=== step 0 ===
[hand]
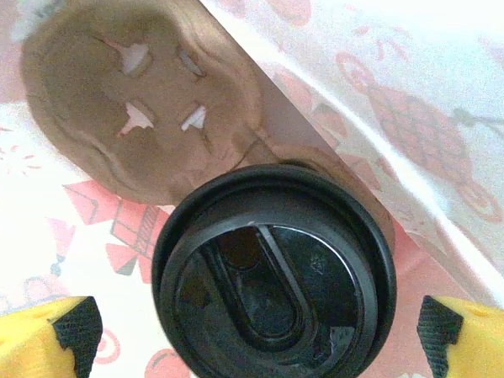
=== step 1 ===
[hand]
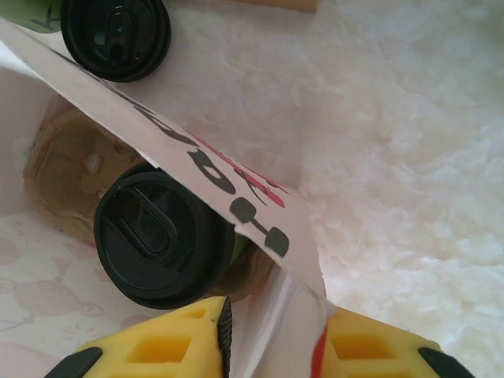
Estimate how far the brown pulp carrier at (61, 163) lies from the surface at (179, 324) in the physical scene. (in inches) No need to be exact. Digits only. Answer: 11
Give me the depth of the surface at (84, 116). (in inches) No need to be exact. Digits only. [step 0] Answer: 7
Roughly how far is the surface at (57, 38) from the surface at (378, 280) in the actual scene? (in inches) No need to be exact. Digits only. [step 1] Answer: 15
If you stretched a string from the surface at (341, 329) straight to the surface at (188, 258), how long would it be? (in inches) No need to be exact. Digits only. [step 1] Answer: 5
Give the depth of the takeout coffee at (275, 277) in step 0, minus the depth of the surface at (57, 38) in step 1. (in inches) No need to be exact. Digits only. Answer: -8
